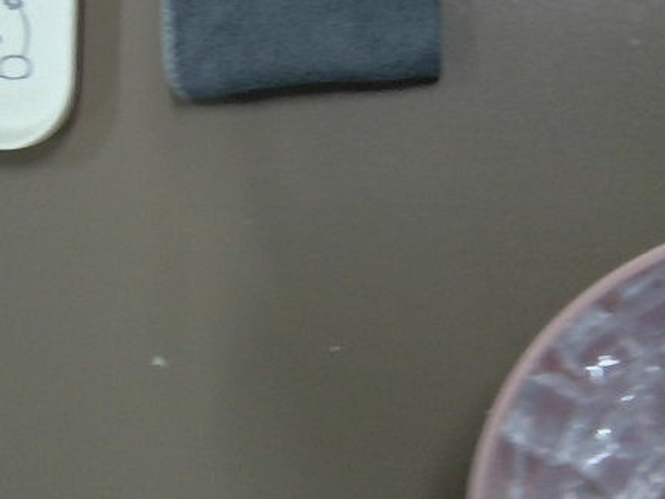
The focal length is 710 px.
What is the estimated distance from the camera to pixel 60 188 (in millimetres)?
340

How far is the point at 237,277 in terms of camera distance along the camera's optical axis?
0.326m

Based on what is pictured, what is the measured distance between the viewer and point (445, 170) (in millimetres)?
308

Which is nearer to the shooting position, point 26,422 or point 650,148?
point 650,148

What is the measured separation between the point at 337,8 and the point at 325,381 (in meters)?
0.164

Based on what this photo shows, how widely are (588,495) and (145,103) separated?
0.246m

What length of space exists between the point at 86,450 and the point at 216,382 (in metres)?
0.074

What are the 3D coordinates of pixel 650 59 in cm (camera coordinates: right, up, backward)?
(12.9, 7.7, -29.2)

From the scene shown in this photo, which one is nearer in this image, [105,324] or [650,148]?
[650,148]

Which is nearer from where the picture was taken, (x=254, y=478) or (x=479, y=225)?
(x=479, y=225)

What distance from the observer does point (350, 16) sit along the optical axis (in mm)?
302

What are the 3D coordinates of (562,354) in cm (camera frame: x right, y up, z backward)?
(7.7, -3.5, -24.6)

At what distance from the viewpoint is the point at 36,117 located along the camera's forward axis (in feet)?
1.107

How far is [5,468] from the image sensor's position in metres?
0.350

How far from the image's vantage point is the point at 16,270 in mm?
346

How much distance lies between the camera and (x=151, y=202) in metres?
0.332

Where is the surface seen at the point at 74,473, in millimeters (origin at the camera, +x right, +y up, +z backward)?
(-124, -108, -343)

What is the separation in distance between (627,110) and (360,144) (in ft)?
0.361

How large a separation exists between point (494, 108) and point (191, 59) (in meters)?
0.134

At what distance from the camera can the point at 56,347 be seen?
1.126ft

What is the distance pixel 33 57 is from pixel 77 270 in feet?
0.350
